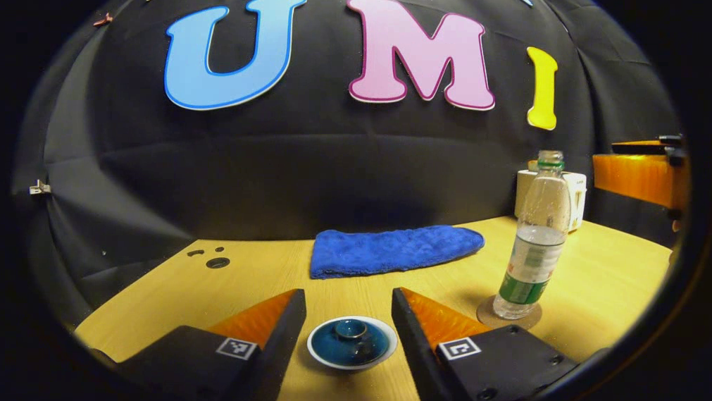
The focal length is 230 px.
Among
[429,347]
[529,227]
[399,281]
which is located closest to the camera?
[429,347]

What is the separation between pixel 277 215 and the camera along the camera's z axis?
0.473m

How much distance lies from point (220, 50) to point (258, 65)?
10.6 centimetres

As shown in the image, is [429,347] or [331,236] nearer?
[429,347]

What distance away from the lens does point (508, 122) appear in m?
0.442

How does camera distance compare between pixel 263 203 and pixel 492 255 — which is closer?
pixel 492 255

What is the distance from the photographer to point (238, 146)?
15.06 inches

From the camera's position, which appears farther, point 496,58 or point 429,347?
point 496,58

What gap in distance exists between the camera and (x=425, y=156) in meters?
0.448

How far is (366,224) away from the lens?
1.665 feet

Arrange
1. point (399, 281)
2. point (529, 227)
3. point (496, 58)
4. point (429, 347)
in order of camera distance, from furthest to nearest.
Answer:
point (496, 58), point (399, 281), point (529, 227), point (429, 347)

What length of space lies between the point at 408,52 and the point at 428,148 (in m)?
0.233

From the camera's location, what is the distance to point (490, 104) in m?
0.412

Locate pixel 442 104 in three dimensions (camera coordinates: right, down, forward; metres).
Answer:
(0.183, -0.222, 0.405)

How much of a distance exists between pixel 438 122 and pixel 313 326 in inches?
18.16

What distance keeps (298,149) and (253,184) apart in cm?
12.7

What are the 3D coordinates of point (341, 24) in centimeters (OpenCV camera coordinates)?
(-2.1, -39.2, 31.4)

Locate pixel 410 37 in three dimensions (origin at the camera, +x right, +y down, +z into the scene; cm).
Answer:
(11.8, -37.3, 33.6)

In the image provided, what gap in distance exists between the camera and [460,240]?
40.0 cm

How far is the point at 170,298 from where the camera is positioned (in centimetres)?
23.6

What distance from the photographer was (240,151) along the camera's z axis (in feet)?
1.277

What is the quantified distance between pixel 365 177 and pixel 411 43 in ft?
1.116

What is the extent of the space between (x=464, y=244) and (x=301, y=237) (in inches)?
13.95
